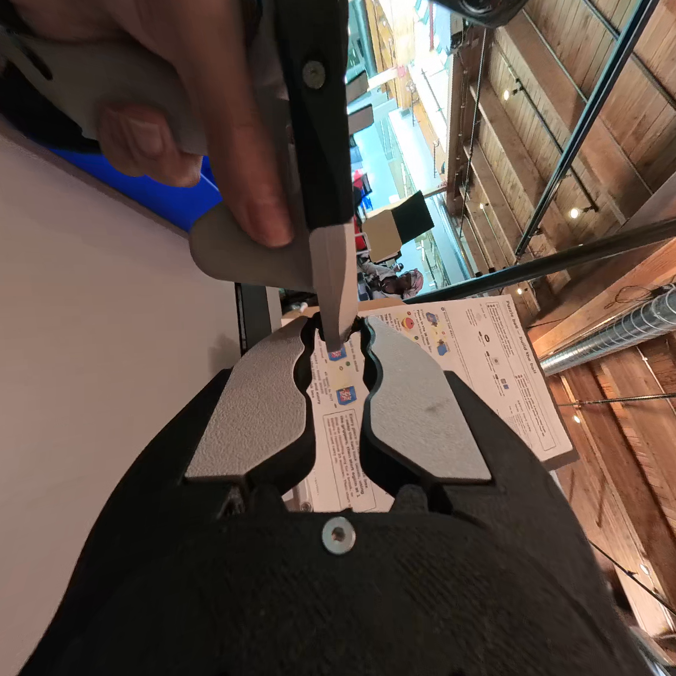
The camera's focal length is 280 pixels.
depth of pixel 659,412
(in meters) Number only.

3.214

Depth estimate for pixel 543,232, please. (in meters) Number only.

4.242

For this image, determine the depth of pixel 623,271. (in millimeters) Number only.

2509

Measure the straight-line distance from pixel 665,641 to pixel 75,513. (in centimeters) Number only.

742.8

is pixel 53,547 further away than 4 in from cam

yes

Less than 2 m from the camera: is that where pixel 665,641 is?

no

